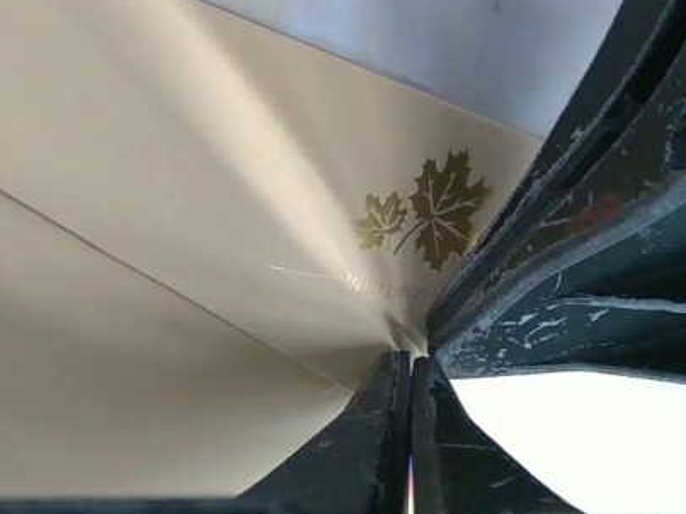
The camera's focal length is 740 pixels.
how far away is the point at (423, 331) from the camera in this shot Around 0.152 metres
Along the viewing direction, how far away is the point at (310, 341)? Around 0.139 metres
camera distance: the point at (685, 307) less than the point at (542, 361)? Yep
